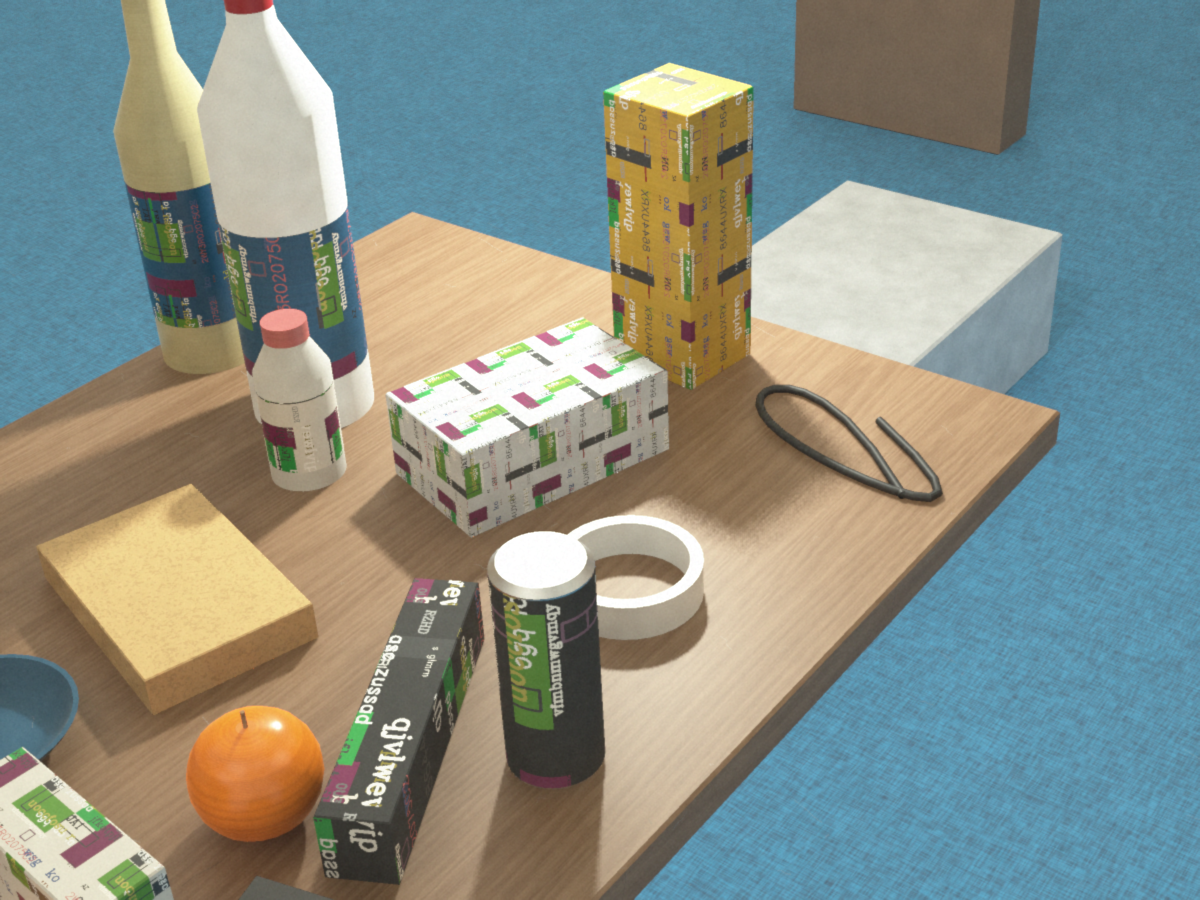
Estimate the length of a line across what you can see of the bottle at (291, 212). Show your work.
Actual span ~ 8.6 cm
Opposite edges: (218, 223), (347, 204)
Span in the image = sqrt((347 - 218)**2 + (223 - 204)**2) = 130 px
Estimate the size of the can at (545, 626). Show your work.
Actual span ~ 13.8 cm
Opposite edges: (537, 532), (561, 788)
Span in the image = sqrt((561 - 537)**2 + (788 - 532)**2) = 257 px
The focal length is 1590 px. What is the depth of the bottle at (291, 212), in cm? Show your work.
Distance = focal length * actual span / span in the image = 1590 * 8.6 / 130 = 105.2 cm
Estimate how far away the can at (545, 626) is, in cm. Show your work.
Distance = focal length * actual span / span in the image = 1590 * 13.8 / 257 = 85.4 cm
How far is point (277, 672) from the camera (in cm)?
92.2
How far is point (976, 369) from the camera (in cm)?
235.3
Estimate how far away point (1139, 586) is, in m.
2.079
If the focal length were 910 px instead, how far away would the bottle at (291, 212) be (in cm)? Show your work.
Distance = focal length * actual span / span in the image = 910 * 8.6 / 130 = 60.2 cm
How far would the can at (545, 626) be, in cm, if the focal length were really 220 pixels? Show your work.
Distance = focal length * actual span / span in the image = 220 * 13.8 / 257 = 11.8 cm
